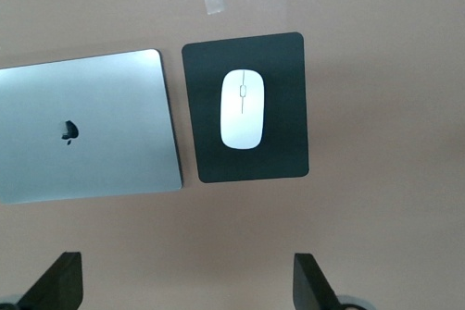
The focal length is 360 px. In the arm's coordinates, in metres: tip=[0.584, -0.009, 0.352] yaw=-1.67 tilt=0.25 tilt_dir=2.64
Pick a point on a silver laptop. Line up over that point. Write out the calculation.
Silver laptop: at (80, 127)
Going straight down, the gripper lands at: (228, 93)
Gap right in the picture ≈ -0.215 m
Gap up in the picture ≈ -0.051 m
Picture right, in the arm's axes = (cos(yaw), sin(yaw)) = (cos(-1.67), sin(-1.67)) = (-0.099, -0.995)
Picture up, in the arm's axes = (-sin(yaw), cos(yaw)) = (0.995, -0.099)
Move = gap right * picture right + gap up * picture up = -0.215 * (-0.099, -0.995) + (-0.051) * (0.995, -0.099) = (-0.029, 0.219) m
New position = tip + move = (0.584, -0.009) + (-0.029, 0.219) = (0.555, 0.210) m
Distance to move = sqrt((-0.029)^2 + 0.219^2) = 0.221 m
Lined up before moving (within 0.02 m)? 0.221 >= 0.02, so no
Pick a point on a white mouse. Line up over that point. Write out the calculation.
White mouse: at (242, 92)
Going straight down, the gripper lands at: (228, 93)
Gap right in the picture ≈ 0.019 m
Gap up in the picture ≈ 0.002 m
Picture right, in the arm's axes = (cos(yaw), sin(yaw)) = (cos(-1.67), sin(-1.67)) = (-0.099, -0.995)
Picture up, in the arm's axes = (-sin(yaw), cos(yaw)) = (0.995, -0.099)
Move = gap right * picture right + gap up * picture up = 0.019 * (-0.099, -0.995) + 0.002 * (0.995, -0.099) = (0.000, -0.019) m
New position = tip + move = (0.584, -0.009) + (0.000, -0.019) = (0.584, -0.028) m
Distance to move = sqrt(0.000^2 + (-0.019)^2) = 0.019 m
Lined up before moving (within 0.02 m)? 0.019 < 0.02, so yes
